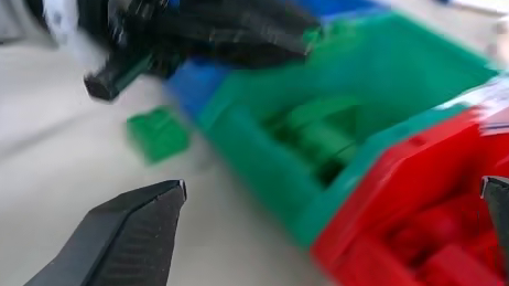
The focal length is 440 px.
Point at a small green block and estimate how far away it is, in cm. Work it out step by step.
Position in the image: (155, 130)
Endpoints: (134, 144), (181, 124)
Span in the image = √((181 − 134)² + (144 − 124)²) = 51 px
Actual span ≈ 3.4 cm
Depth = focal length × actual span ÷ span in the image = 440 × 3.4 ÷ 51 = 29.3 cm
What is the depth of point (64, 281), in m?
0.06
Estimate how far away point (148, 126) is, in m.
0.29
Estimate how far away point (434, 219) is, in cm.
23.2
